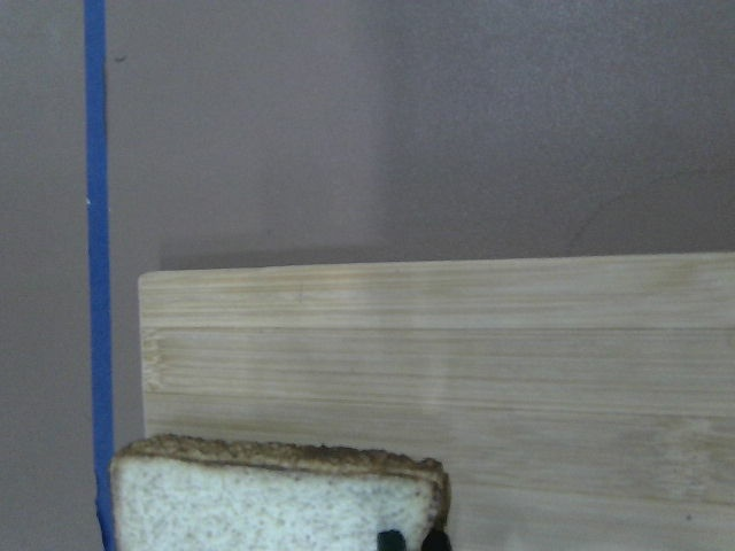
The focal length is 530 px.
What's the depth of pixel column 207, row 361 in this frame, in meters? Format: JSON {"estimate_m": 0.180}
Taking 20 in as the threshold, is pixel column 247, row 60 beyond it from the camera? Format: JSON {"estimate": false}
